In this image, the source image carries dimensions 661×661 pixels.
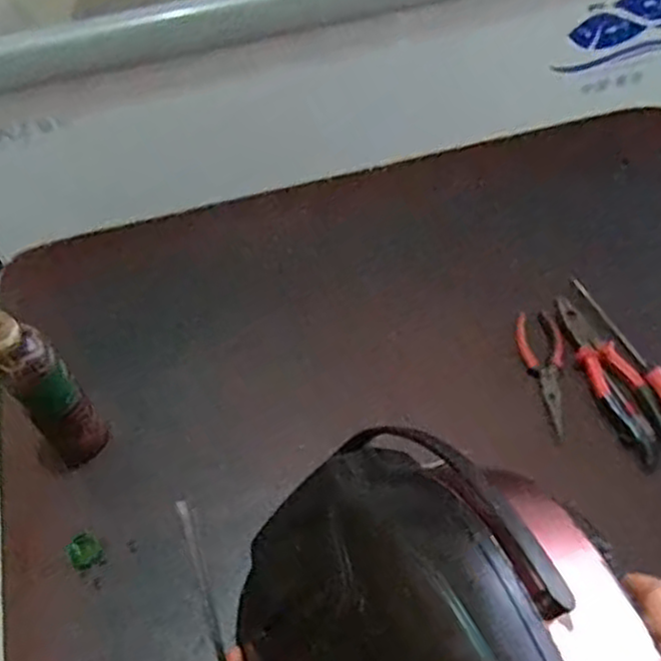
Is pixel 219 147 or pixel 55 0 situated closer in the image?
pixel 219 147

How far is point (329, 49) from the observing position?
1.466m

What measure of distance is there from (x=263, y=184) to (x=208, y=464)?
0.854 meters

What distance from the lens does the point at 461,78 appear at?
4.933 ft

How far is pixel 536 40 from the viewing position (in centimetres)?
144.5

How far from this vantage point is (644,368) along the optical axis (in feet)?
2.617

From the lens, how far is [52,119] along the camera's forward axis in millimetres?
1299

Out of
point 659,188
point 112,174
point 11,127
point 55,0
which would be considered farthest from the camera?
point 55,0

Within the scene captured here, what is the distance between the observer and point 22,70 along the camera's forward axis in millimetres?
1243

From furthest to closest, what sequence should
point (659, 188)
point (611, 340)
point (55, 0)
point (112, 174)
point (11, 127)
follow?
point (55, 0) > point (112, 174) > point (11, 127) > point (659, 188) > point (611, 340)

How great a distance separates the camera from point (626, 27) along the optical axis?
138.7 centimetres

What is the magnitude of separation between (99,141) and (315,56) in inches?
17.45

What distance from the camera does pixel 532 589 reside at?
43.1cm

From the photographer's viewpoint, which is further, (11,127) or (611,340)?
(11,127)

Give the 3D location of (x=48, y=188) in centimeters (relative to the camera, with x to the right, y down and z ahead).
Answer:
(-51.1, -25.5, 137.8)

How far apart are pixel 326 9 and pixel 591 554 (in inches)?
47.64

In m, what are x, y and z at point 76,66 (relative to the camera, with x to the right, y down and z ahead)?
(-0.428, -0.444, 1.295)

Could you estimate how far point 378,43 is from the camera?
1.472 meters

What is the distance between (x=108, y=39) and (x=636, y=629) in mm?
1234

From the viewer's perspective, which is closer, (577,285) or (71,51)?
(577,285)

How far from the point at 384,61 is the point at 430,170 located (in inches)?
22.43

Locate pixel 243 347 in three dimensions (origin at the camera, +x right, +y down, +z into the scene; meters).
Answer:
(-0.111, 0.022, 0.959)

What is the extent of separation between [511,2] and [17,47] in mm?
876
